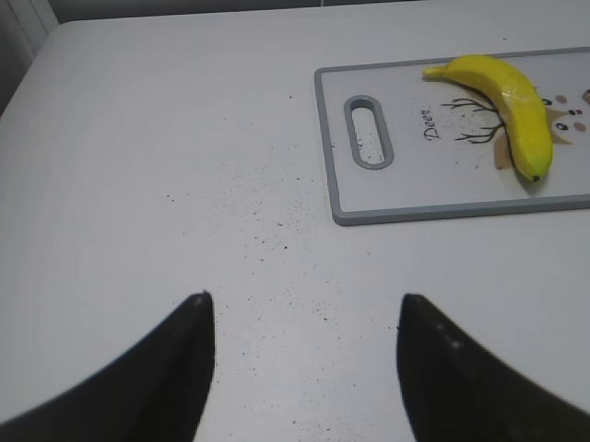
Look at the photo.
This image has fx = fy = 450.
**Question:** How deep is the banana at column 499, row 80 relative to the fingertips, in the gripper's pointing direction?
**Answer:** 384 mm

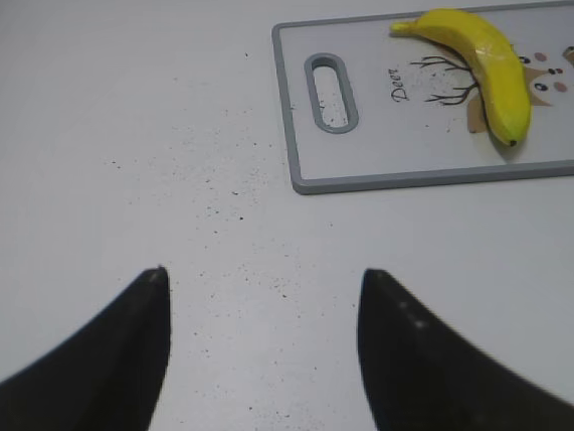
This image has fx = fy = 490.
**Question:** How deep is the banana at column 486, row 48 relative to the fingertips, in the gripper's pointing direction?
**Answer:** 367 mm

